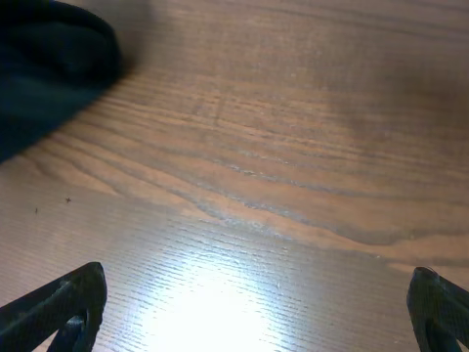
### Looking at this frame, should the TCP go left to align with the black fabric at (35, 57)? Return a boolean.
True

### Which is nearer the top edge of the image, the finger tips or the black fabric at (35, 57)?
The black fabric at (35, 57) is closer to the top edge than the finger tips.

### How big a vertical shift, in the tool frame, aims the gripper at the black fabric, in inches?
1.9 inches up in the tool frame.

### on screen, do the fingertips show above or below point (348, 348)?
In the image, the fingertips are above point (348, 348).

